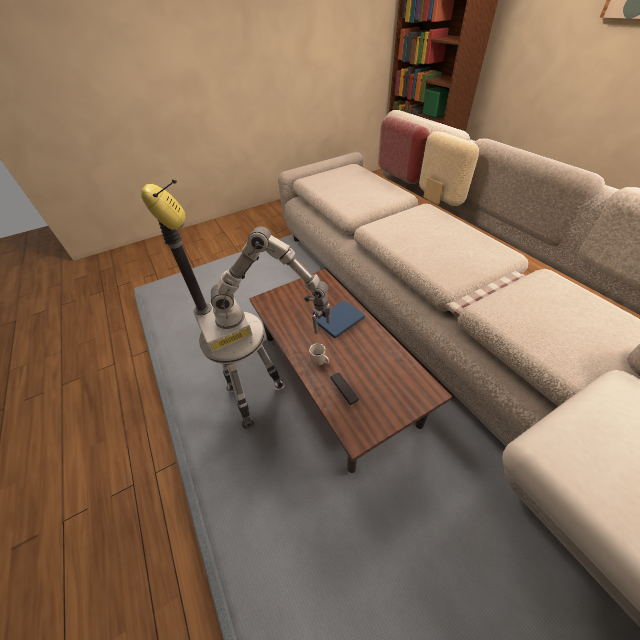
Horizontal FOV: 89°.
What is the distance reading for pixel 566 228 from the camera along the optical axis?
2173 mm

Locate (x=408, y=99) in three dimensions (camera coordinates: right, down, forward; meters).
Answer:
(1.051, -2.617, 3.849)

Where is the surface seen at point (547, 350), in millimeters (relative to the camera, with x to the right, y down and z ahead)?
(1118, 150, 1594)

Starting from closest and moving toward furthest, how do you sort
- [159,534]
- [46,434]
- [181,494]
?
1. [159,534]
2. [181,494]
3. [46,434]

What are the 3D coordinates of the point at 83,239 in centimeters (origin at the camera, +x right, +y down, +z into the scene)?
(-247.6, -84.3, 339.5)

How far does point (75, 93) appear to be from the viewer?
2.710m

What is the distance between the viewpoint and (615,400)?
132.0 centimetres

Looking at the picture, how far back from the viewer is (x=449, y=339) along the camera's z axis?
189.6cm

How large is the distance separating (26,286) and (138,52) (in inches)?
94.75

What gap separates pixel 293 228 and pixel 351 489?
237.1 cm

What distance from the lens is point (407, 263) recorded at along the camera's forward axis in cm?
214.0

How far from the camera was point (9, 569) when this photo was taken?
5.261ft

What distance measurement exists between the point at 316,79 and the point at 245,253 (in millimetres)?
3253

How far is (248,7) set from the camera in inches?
115.19

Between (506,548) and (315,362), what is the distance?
50.47 inches

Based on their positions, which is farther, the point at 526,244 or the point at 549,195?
the point at 526,244

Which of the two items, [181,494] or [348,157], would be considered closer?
[181,494]

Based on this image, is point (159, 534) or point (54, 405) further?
point (54, 405)

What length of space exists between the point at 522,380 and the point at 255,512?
1.549m

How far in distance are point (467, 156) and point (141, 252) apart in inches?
128.31

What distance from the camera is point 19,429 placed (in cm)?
212.8

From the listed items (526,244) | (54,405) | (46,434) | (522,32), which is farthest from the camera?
(522,32)

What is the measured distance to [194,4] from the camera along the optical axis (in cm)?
274.1
